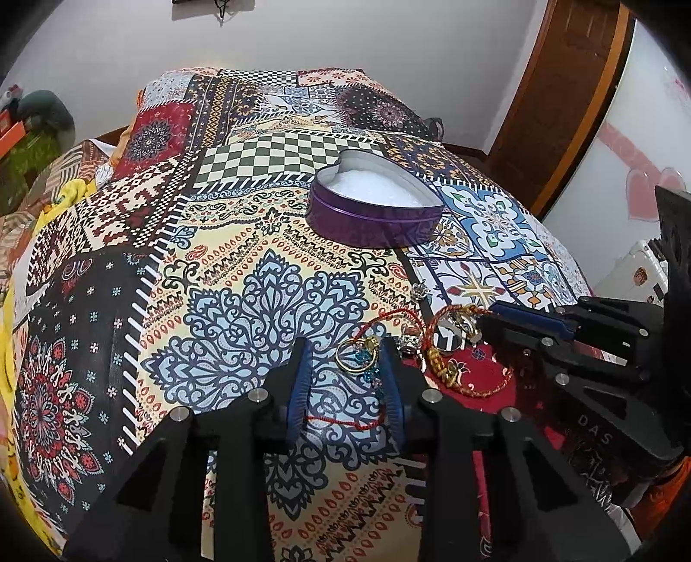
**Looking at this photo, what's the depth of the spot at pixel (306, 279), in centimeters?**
15.2 centimeters

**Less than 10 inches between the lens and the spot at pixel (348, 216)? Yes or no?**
Yes

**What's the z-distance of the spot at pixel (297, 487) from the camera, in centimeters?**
8.6 centimeters

